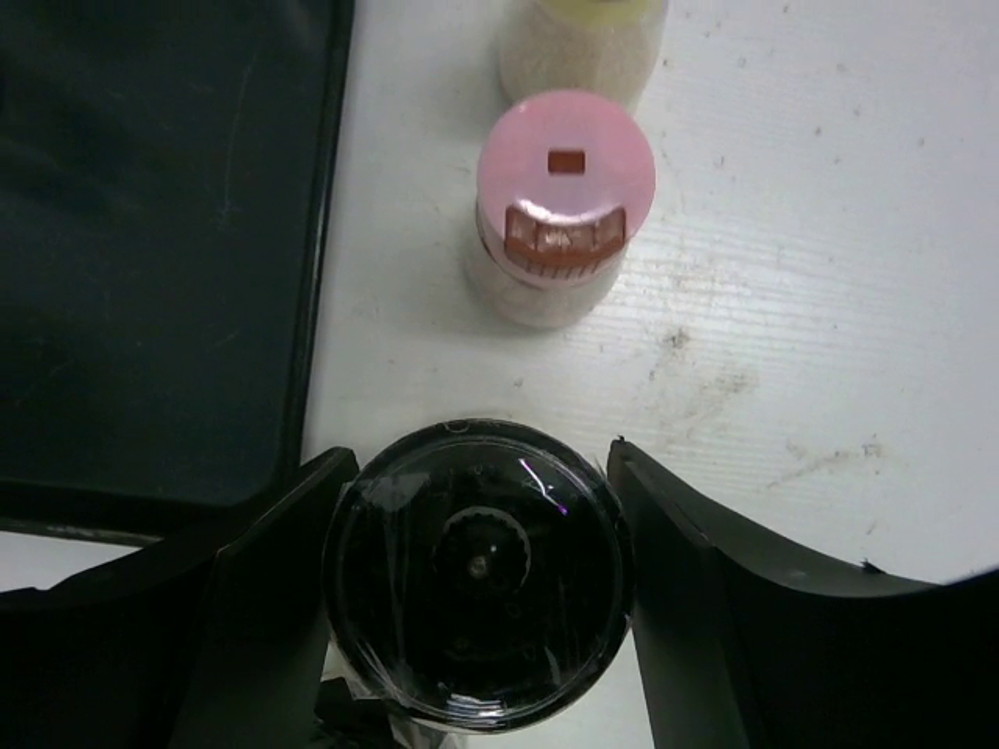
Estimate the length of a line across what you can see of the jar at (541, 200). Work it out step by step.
Actual size ~ 4.3 cm
Edge pixels: (478, 169), (626, 243)
Size in pixels = sqrt((626 - 478)**2 + (243 - 169)**2) = 165 px
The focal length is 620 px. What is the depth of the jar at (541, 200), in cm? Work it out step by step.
Distance from the camera = focal length * actual size / size in pixels = 620 * 4.3 / 165 = 16.2 cm
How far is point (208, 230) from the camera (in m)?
0.26
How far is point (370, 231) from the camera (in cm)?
26.4
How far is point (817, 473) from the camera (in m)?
0.27
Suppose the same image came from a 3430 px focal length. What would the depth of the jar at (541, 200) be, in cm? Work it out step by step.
Distance from the camera = focal length * actual size / size in pixels = 3430 * 4.3 / 165 = 89.4 cm
